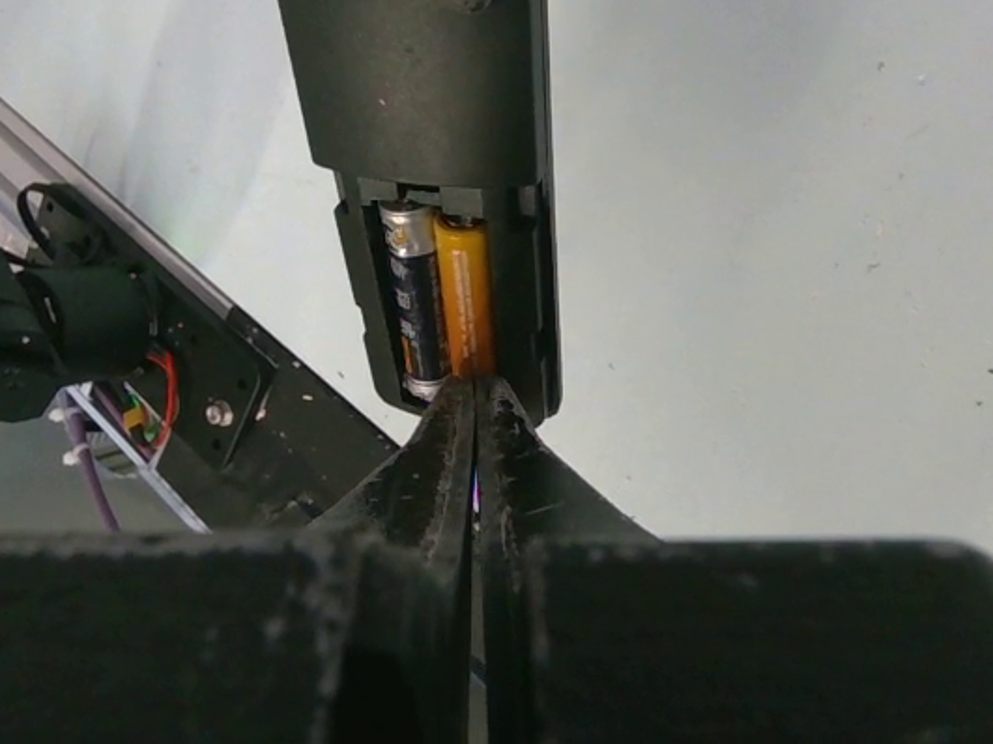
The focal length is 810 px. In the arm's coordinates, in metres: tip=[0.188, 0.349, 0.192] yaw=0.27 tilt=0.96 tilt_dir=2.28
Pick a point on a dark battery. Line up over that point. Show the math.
Dark battery: pixel (404, 219)
Going straight down, the gripper lands at: (724, 323)
Error right in the picture: about 0.002 m
Error up in the picture: about 0.031 m
Picture right, in the arm's axes = (cos(yaw), sin(yaw)) = (cos(0.27), sin(0.27)) = (0.964, 0.267)
Picture up, in the arm's axes = (-sin(yaw), cos(yaw)) = (-0.267, 0.964)
Move = error right * picture right + error up * picture up = 0.002 * (0.964, 0.267) + 0.031 * (-0.267, 0.964) = (-0.006, 0.030) m
Target = tip + move = (0.188, 0.349) + (-0.006, 0.030) = (0.182, 0.379) m
Distance to move = sqrt((-0.006)^2 + 0.030^2) = 0.031 m
Lined up already (within 0.02 m)? 0.031 >= 0.02, so no
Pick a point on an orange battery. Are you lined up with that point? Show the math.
Orange battery: pixel (459, 234)
Going straight down, the gripper lands at: (724, 323)
Error right in the picture: about 0.010 m, ignoring height (the point only appears left of the landing spot because of the viewpoint)
Error up in the picture: about 0.028 m
Picture right, in the arm's axes = (cos(yaw), sin(yaw)) = (cos(0.27), sin(0.27)) = (0.964, 0.267)
Picture up, in the arm's axes = (-sin(yaw), cos(yaw)) = (-0.267, 0.964)
Move = error right * picture right + error up * picture up = 0.010 * (0.964, 0.267) + 0.028 * (-0.267, 0.964) = (0.002, 0.030) m
Target = tip + move = (0.188, 0.349) + (0.002, 0.030) = (0.190, 0.379) m
Distance to move = sqrt(0.002^2 + 0.030^2) = 0.030 m
Lined up (within 0.02 m)? 0.030 >= 0.02, so no
